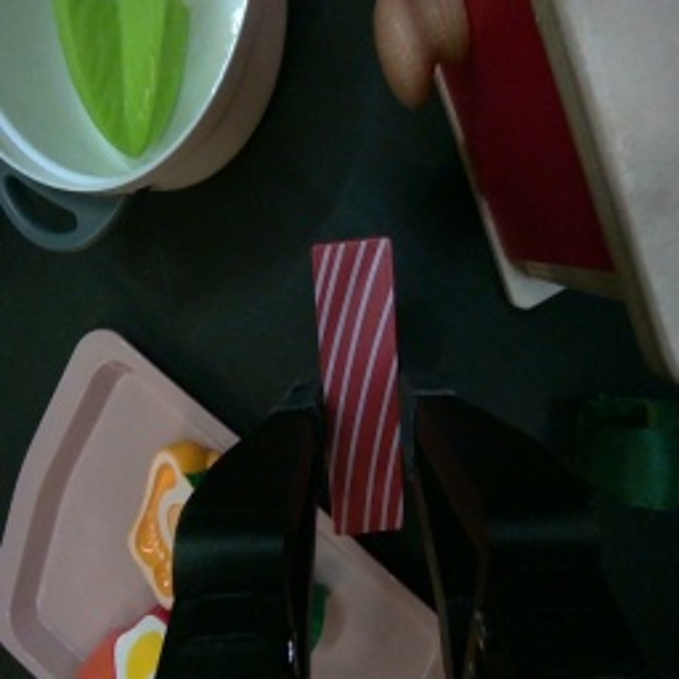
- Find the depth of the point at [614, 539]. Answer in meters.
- Maybe 0.187 m.
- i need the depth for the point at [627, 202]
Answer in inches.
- Around 2.7 in.
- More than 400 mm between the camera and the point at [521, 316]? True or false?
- false
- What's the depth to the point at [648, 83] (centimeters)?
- 6.5 cm, roughly.
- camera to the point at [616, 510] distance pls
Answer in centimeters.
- It's roughly 18.5 cm from the lens.
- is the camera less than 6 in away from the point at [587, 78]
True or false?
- true
